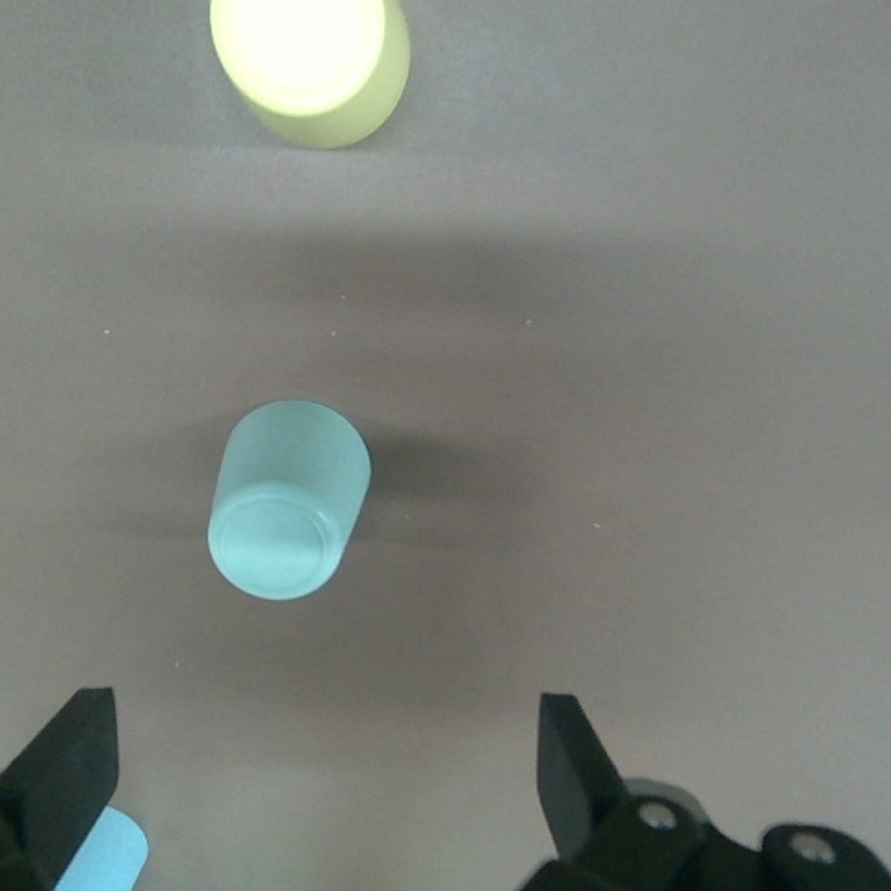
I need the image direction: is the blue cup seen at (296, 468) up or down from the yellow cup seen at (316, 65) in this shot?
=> down
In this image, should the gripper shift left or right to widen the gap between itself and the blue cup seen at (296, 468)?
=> right
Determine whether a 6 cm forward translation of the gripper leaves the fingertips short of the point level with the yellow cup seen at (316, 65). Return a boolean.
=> true
